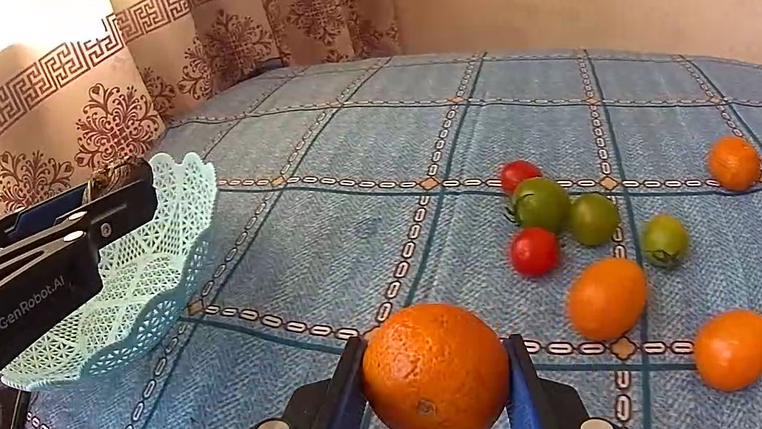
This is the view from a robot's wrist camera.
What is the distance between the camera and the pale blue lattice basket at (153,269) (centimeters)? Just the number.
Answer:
28
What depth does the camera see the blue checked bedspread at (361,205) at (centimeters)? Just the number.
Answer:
30
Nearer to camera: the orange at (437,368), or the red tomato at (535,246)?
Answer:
orange
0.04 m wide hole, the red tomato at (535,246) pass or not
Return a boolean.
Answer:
True
